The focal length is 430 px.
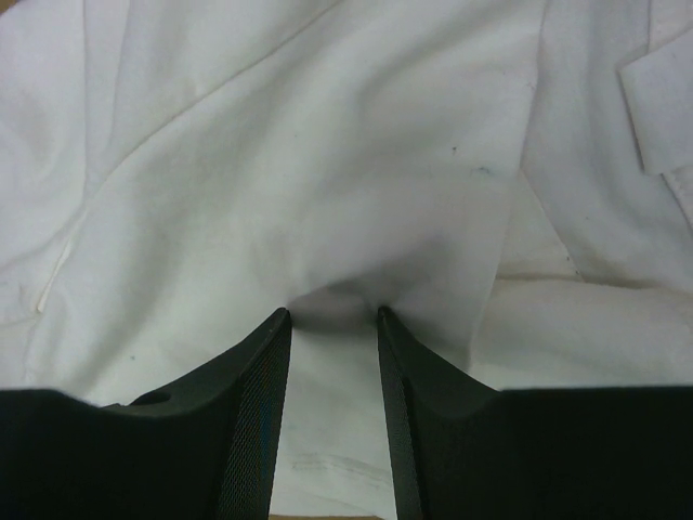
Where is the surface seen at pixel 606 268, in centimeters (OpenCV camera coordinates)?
(7.8, 0.2, 12.8)

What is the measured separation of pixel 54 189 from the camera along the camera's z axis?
7.11 inches

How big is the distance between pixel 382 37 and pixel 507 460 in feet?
0.403

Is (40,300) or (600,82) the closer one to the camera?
(600,82)

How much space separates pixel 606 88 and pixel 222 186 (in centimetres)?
12.7

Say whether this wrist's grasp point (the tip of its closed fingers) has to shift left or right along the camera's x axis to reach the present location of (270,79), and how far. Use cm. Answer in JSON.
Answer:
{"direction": "left", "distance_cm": 2.0}

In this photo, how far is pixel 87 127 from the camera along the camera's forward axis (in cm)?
16.6

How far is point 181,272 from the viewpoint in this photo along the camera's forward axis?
17.0 centimetres

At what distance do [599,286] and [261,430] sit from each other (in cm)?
11.2

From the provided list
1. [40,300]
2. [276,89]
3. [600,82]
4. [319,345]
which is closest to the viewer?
[600,82]

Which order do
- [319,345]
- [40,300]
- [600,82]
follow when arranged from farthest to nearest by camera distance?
[40,300] > [319,345] > [600,82]

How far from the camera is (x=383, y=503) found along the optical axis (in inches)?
6.86

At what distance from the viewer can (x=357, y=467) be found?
0.564 ft

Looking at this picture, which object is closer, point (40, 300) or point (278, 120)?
point (278, 120)

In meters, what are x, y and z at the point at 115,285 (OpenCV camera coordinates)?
(-0.096, 0.010, 0.174)

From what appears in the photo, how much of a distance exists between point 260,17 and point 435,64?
0.057 m

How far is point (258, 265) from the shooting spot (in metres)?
0.160

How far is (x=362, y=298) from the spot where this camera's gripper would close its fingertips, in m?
0.013

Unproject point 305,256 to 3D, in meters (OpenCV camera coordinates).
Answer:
(-0.015, -0.002, 0.151)

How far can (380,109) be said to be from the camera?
0.439ft

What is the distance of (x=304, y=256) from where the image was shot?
0.496 feet

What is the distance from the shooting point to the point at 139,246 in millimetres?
167

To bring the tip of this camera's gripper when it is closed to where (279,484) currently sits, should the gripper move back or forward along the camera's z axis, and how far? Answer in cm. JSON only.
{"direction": "forward", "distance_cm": 3.4}

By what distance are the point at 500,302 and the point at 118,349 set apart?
0.529ft

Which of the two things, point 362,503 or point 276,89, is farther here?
point 362,503

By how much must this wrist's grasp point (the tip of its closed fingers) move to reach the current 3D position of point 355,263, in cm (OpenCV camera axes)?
(0.8, -1.9, -0.4)

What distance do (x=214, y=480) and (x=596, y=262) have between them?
0.119 m
